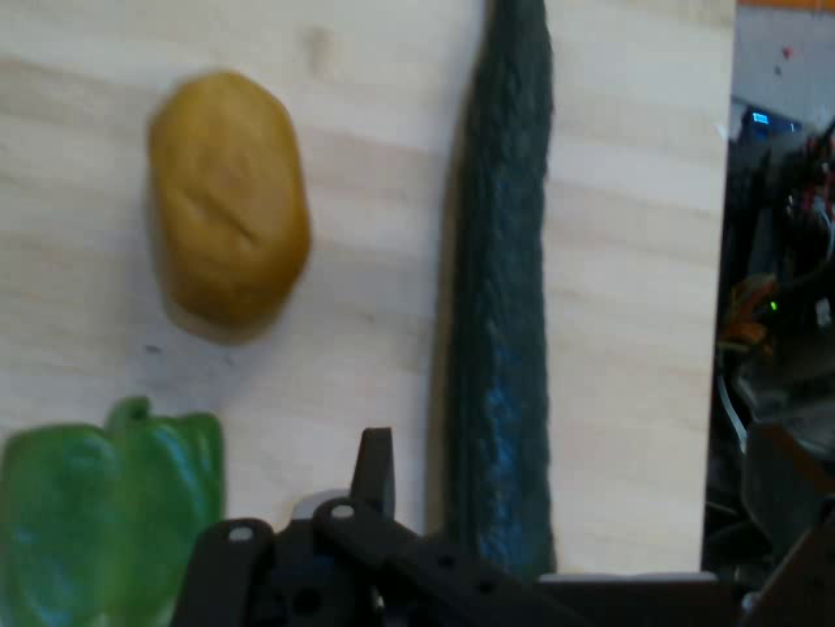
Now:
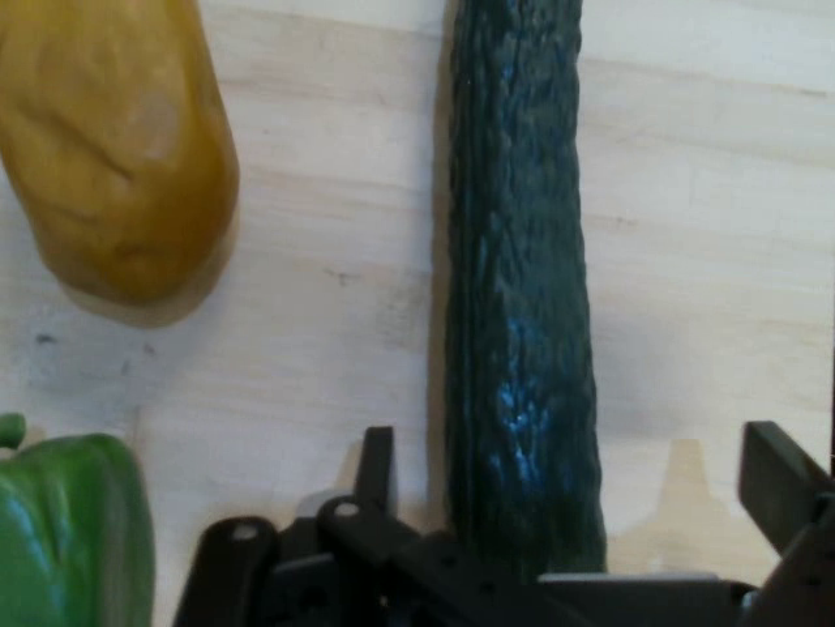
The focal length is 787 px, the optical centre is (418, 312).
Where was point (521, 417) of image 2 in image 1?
[502, 415]
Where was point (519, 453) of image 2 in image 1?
[500, 440]
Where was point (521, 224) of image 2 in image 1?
[504, 288]
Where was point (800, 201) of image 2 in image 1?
[691, 288]
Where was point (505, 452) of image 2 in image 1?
[491, 440]
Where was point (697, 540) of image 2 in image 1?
[613, 520]
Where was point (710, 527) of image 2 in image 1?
[622, 511]
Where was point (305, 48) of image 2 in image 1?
[353, 156]
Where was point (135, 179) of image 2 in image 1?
[255, 241]
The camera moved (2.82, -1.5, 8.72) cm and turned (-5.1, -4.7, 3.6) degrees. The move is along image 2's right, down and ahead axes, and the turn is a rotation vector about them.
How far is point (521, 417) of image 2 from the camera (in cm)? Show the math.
Match in image 1: (502, 415)
Lens distortion: small
With the camera's turn undone = (502, 415) rotated by (5.1, 4.7, -3.6) degrees = (571, 338)
Shift in y = 338 − 417 = -79 px
Pixels from centre = 338 − 312 = 26 px
Depth = (focal length × move down − pixels from centre × move ahead) / shift = (787 × (-1.5) − 26 × 8.72) / (-79) = (-1180.5 − 226.72) / (-79) = -1407.22 / (-79) = 17.8 cm
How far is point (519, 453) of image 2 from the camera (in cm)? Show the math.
Match in image 1: (500, 440)
Lens distortion: small
With the camera's turn undone = (500, 440) rotated by (5.1, 4.7, -3.6) degrees = (571, 363)
Shift in y = 363 − 453 = -90 px
Pixels from centre = 363 − 312 = 51 px
Depth = (focal length × move down − pixels from centre × move ahead) / shift = (787 × (-1.5) − 51 × 8.72) / (-90) = (-1180.5 − 444.72) / (-90) = -1625.22 / (-90) = 18.1 cm
